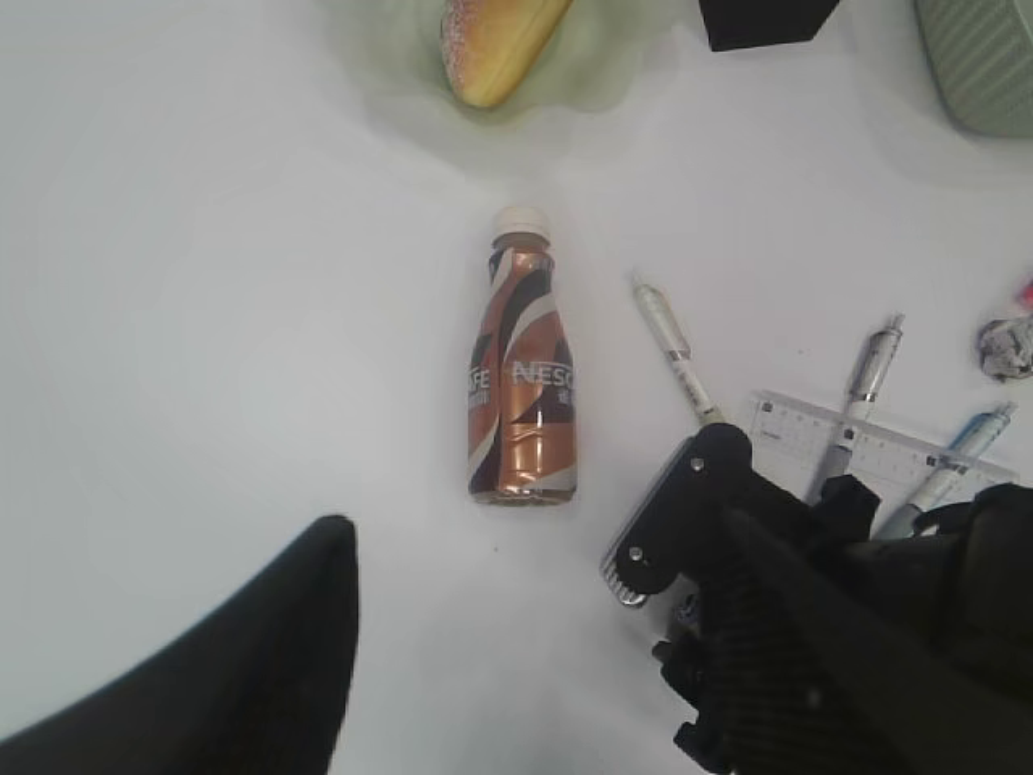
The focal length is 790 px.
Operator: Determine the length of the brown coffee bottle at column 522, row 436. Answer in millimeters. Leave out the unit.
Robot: 165
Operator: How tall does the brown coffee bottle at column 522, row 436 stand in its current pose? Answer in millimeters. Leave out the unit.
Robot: 58
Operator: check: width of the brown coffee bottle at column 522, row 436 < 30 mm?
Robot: Nope.
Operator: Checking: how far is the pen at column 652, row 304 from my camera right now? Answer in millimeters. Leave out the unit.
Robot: 470
